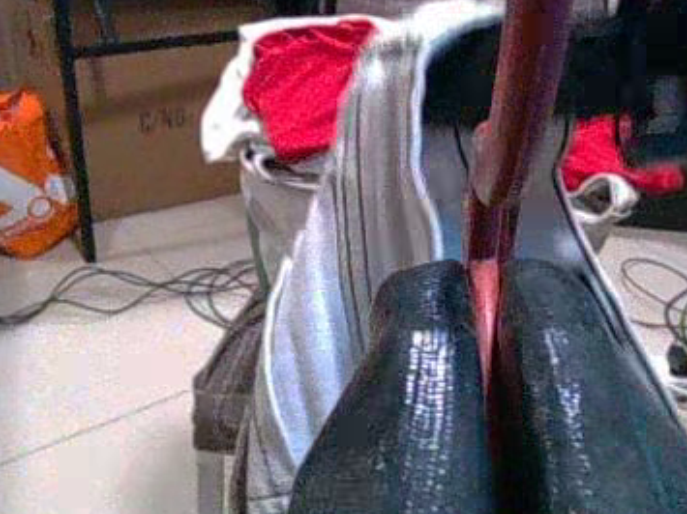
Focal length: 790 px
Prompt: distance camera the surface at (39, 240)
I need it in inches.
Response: 67.3 in

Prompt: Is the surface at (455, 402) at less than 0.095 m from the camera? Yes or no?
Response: yes

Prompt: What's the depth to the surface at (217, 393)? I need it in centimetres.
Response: 84.5 cm

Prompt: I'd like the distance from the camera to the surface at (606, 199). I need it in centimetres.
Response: 75.3 cm

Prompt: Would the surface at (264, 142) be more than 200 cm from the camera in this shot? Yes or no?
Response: no

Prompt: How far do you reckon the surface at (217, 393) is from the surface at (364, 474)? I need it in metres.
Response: 0.804 m

